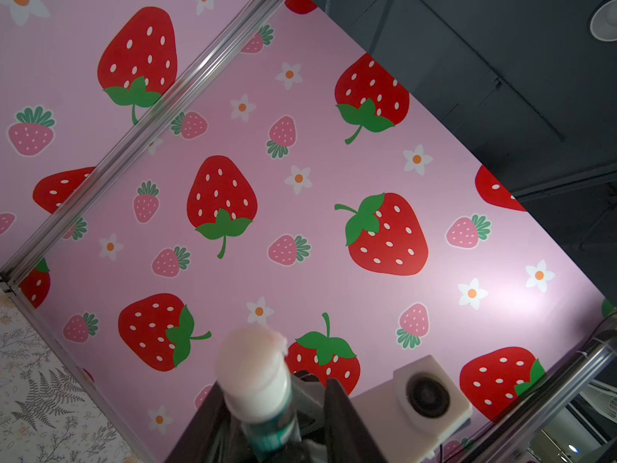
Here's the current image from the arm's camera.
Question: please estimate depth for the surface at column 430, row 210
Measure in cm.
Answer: 59.7 cm

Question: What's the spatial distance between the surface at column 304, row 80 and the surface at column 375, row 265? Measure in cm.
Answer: 43.0 cm

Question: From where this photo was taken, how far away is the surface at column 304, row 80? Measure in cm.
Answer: 61.5 cm

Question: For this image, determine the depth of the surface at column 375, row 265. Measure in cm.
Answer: 58.7 cm

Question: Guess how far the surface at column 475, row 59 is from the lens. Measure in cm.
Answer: 240.2 cm

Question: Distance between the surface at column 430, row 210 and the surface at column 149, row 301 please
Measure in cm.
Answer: 66.4 cm

